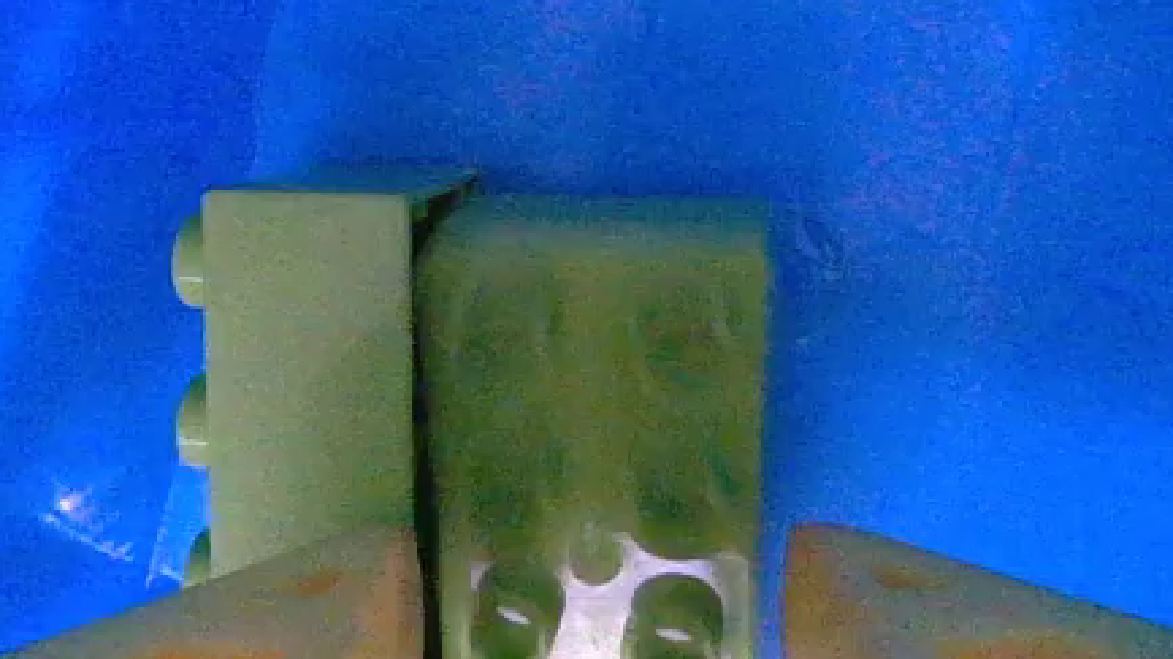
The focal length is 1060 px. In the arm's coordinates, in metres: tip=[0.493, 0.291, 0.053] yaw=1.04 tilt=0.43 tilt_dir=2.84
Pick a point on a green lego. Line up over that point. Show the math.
Green lego: pixel (594, 364)
Going straight down, the gripper lands at: (599, 578)
Gap right in the picture ≈ 0.000 m
Gap up in the picture ≈ 0.020 m
Picture right, in the arm's axes = (cos(yaw), sin(yaw)) = (cos(1.04), sin(1.04)) = (0.506, 0.862)
Picture up, in the arm's axes = (-sin(yaw), cos(yaw)) = (-0.862, 0.506)
Move = gap right · picture right + gap up · picture up = 0.000 · (0.506, 0.862) + 0.020 · (-0.862, 0.506) = (-0.017, 0.010) m
New position = tip + move = (0.493, 0.291) + (-0.017, 0.010) = (0.476, 0.301) m
Distance to move = √((-0.017)² + 0.010²) = 0.01972 m
Lined up before the move (within 0.02 m)? 0.01972 < 0.02, so yes
